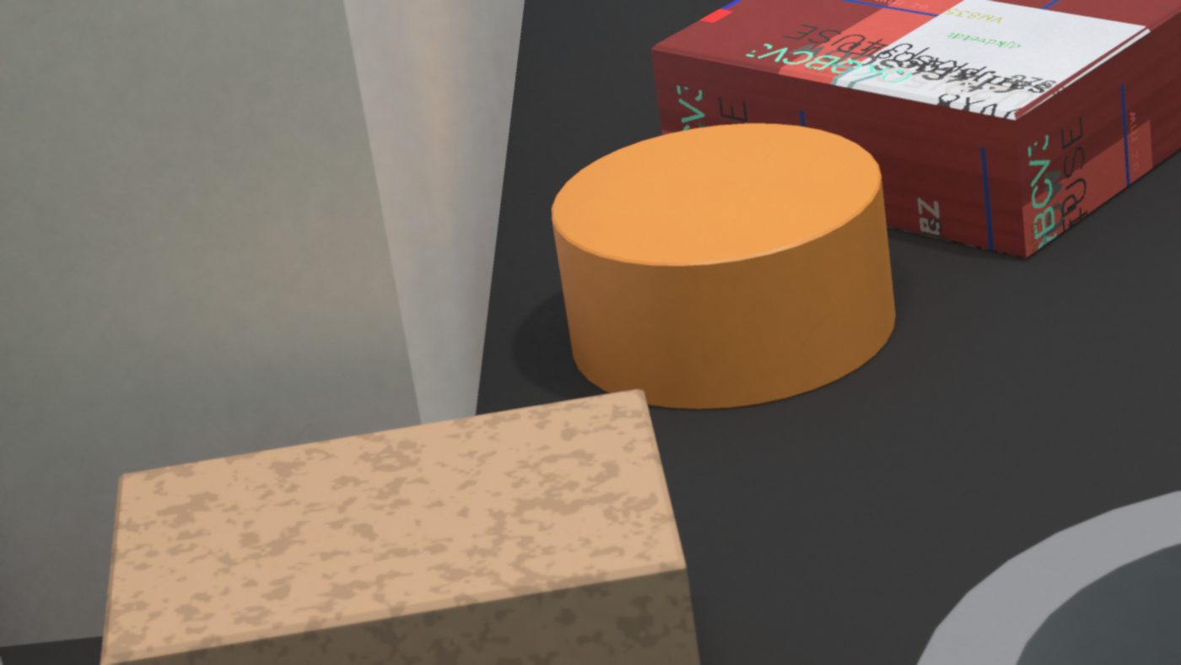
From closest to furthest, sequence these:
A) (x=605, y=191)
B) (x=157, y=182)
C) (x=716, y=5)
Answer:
(x=157, y=182), (x=605, y=191), (x=716, y=5)

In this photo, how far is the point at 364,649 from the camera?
0.360m

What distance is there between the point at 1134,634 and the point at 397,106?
13.1cm

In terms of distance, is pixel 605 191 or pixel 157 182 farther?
pixel 605 191

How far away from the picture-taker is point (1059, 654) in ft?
1.201

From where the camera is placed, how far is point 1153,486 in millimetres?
433

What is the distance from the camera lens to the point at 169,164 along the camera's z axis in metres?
0.401

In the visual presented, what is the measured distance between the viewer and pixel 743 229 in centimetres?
46.8

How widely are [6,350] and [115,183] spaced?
0.031 m

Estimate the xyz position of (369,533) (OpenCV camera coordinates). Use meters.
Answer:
(-0.028, 0.025, 0.375)

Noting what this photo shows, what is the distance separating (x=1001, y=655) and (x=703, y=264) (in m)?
0.119

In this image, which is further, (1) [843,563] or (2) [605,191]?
(2) [605,191]

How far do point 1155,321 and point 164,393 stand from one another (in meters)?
0.161

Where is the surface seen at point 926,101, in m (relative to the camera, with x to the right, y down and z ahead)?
(0.056, -0.039, 0.503)

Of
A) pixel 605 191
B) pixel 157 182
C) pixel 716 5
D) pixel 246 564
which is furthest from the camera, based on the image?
pixel 716 5

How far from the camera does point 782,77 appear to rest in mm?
522

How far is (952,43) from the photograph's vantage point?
522 millimetres

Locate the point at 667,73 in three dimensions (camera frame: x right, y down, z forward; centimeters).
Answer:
(1.4, -4.7, 54.1)

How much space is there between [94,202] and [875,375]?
134 millimetres

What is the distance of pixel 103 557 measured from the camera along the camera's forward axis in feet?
1.408

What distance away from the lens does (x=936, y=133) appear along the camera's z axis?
50.4cm

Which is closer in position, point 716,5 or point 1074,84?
point 1074,84

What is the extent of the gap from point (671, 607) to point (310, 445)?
0.205ft
